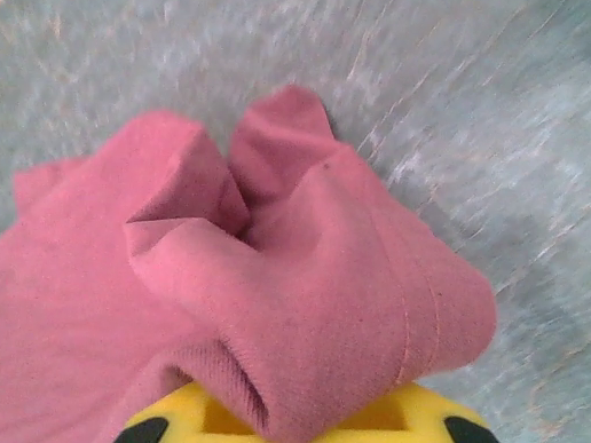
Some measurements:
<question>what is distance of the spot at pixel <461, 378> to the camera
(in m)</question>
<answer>0.263m</answer>
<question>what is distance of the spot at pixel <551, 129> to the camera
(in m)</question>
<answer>0.245m</answer>
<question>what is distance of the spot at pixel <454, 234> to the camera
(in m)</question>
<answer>0.267m</answer>
